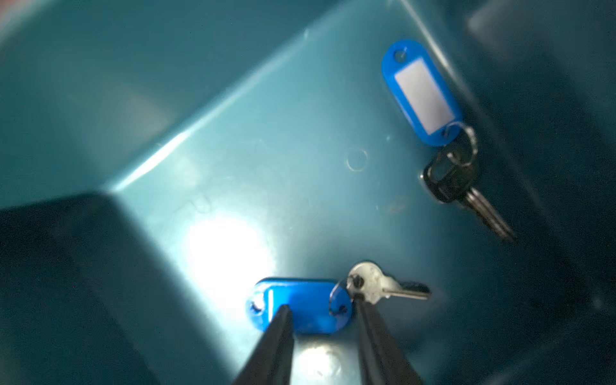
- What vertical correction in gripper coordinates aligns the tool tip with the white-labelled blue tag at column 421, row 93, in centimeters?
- It's 8.2 cm up.
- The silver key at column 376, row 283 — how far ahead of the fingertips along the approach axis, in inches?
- Roughly 0.4 in ahead of the tips.
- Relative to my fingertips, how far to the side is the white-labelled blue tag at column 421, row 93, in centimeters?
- It comes to 4.4 cm right.
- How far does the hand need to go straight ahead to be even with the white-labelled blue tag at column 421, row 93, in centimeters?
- About 4.7 cm along the axis.
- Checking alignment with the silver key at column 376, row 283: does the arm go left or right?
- Confirmed: right.
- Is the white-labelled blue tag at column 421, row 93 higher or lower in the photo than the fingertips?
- In the photo, the white-labelled blue tag at column 421, row 93 appears higher than the fingertips.
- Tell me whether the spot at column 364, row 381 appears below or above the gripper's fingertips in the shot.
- In the shot, the spot at column 364, row 381 is below the gripper's fingertips.
